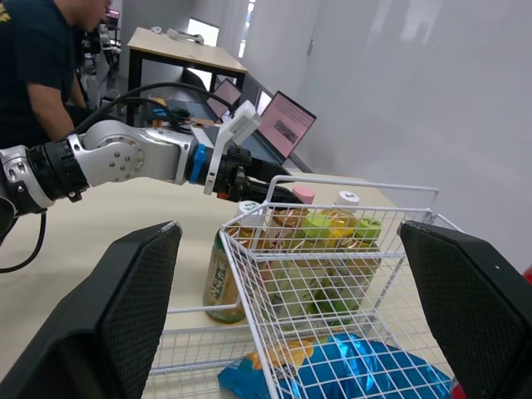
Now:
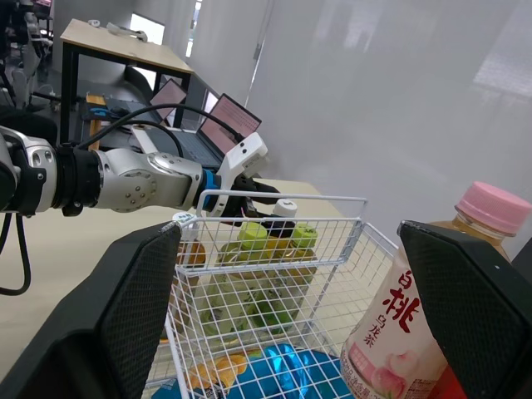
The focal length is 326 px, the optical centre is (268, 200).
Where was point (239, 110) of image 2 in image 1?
[294, 106]
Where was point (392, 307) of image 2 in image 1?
hidden
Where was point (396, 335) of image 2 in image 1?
hidden
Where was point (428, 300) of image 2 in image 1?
on the gripper
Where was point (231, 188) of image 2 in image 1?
moved
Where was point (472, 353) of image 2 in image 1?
on the gripper
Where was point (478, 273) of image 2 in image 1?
on the gripper
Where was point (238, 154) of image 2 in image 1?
moved
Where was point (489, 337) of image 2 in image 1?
on the gripper
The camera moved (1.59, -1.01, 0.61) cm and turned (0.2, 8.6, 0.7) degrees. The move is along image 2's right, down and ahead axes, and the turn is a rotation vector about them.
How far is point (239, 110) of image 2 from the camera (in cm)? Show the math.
In image 1: (294, 106)
Lens distortion: small
Without the rotation = (294, 106) rotated by (-0.2, -8.6, -0.7) degrees = (244, 107)
Shift in x = 244 − 239 = 5 px, too small to triangulate
Depth ≈ 118.0 cm
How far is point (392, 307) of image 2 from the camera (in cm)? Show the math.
In image 1: hidden, so can't triangulate
Depth ≈ 18.8 cm
